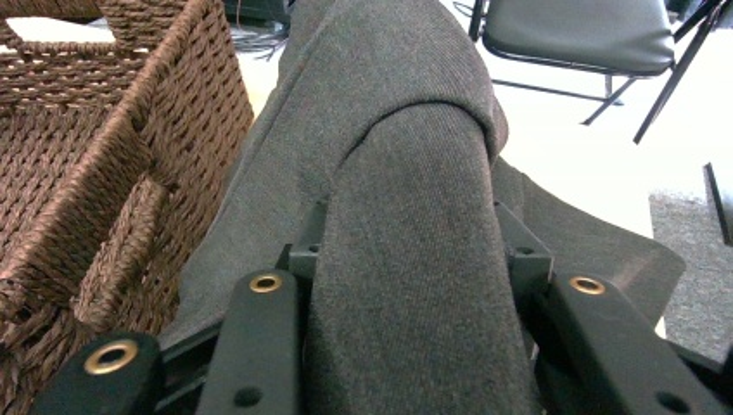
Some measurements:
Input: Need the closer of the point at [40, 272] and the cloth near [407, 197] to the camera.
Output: cloth near [407, 197]
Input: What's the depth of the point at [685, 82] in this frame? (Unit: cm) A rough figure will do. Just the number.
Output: 136
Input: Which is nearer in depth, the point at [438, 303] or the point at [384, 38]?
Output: point at [438, 303]
